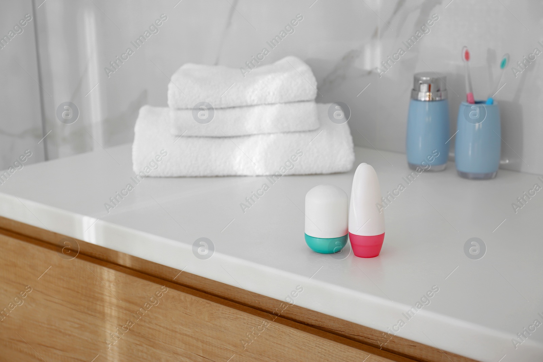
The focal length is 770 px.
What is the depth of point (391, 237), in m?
0.93
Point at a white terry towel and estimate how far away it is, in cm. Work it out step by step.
Position in the image: (239, 149)
Endpoints: (132, 149), (353, 151)
Size in the image = sqrt((353 - 132)^2 + (151 - 149)^2) = 221 px
Real size ≈ 32.9 cm
Depth = focal length * real size / size in the image = 770 * 32.9 / 221 = 114.6 cm
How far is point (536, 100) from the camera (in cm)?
110.8
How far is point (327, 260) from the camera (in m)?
0.88
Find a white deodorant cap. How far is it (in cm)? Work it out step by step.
Position in the image: (365, 203)
Endpoints: (364, 163), (366, 235)
Size in the image = sqrt((366 - 364)^2 + (235 - 163)^2) = 72 px
Real size ≈ 8.1 cm
Depth = focal length * real size / size in the image = 770 * 8.1 / 72 = 86.6 cm
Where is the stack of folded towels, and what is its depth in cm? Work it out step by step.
Position in the image: (241, 125)
Endpoints: (135, 128), (345, 123)
Size in the image = sqrt((345 - 135)^2 + (128 - 123)^2) = 210 px
Real size ≈ 31.2 cm
Depth = focal length * real size / size in the image = 770 * 31.2 / 210 = 114.4 cm
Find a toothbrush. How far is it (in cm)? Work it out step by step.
Position in the image: (467, 76)
Endpoints: (464, 46), (471, 103)
Size in the image = sqrt((471 - 464)^2 + (103 - 46)^2) = 57 px
Real size ≈ 8.4 cm
Depth = focal length * real size / size in the image = 770 * 8.4 / 57 = 113.5 cm
